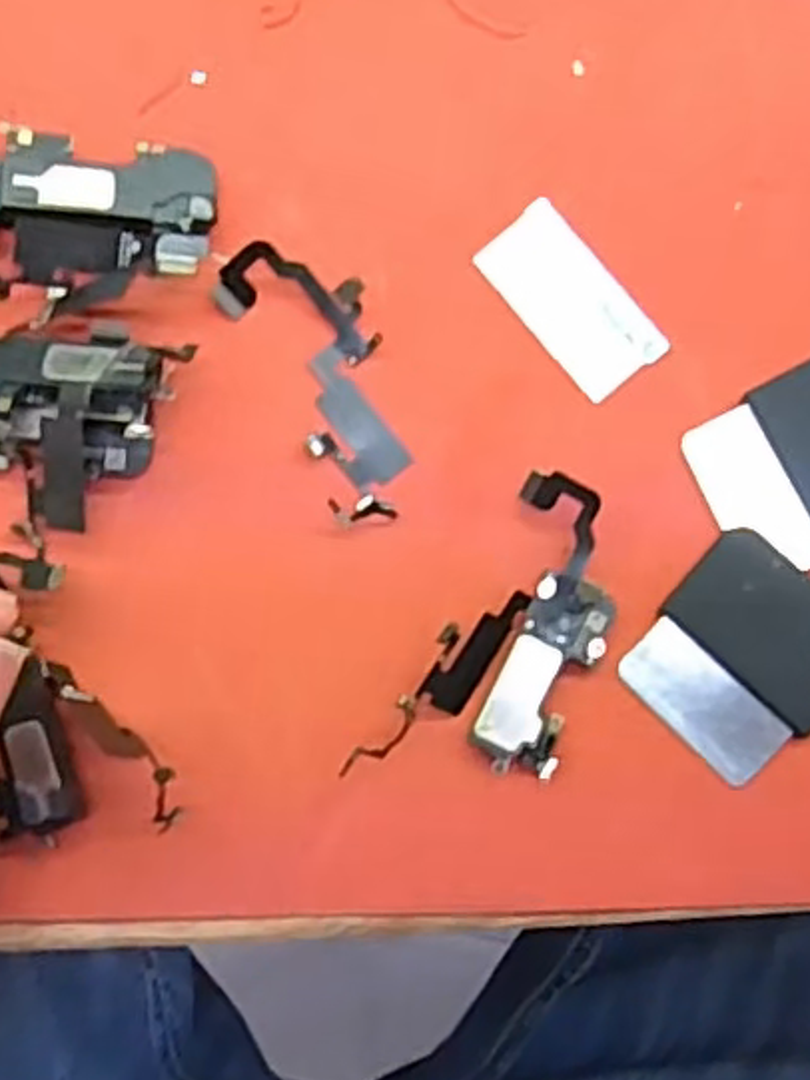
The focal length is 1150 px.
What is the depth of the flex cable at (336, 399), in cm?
22.3
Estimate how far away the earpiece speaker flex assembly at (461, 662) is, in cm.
22.4
